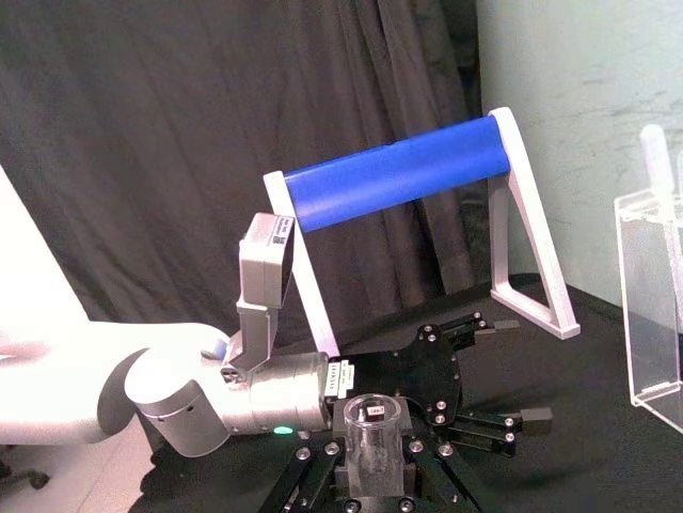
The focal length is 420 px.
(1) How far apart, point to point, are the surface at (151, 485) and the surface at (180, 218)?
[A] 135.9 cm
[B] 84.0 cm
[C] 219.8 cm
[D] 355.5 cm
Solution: B
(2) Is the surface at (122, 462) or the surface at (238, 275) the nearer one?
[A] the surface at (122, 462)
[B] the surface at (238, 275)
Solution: B
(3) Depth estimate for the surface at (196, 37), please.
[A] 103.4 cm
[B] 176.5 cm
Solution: A
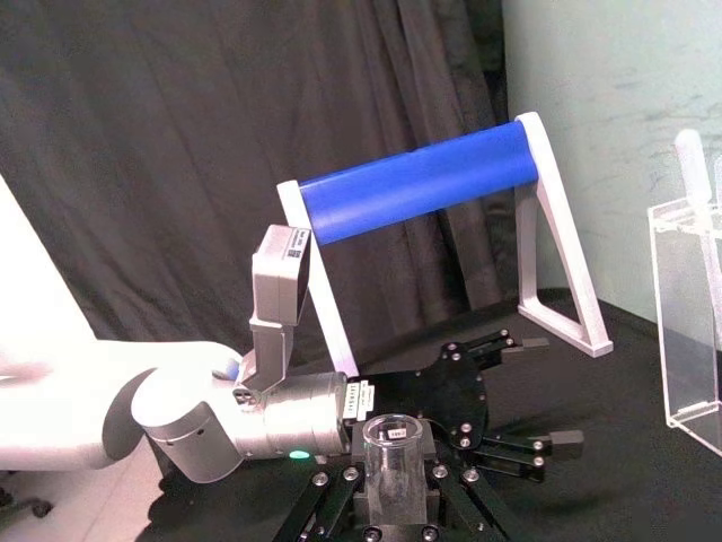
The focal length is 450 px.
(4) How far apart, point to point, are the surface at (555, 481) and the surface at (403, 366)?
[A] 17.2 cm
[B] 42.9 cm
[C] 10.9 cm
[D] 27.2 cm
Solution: D
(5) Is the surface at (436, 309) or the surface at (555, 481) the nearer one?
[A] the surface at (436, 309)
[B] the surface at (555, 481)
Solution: B
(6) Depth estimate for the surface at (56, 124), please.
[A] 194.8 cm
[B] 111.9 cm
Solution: B
